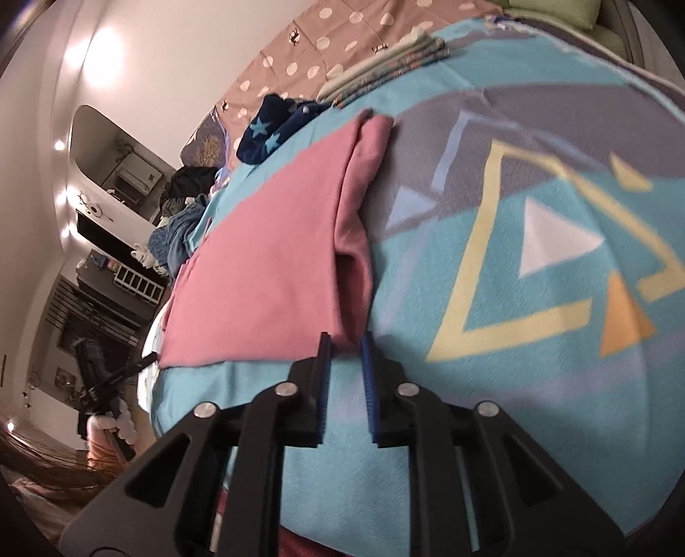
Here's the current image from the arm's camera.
Question: Are the camera and pixel (504, 185) separated by more than 3 in?
Answer: Yes.

Question: Are the camera and pixel (270, 299) separated by more than 5 in?
Answer: Yes.

Question: Are the camera and pixel (346, 84) separated by more than 30 in?
Answer: No.

Question: Are the camera and pixel (488, 238) separated by more than 3 in?
Answer: Yes.

Question: Are the camera and pixel (127, 339) separated by more than 300 in?
Answer: No.

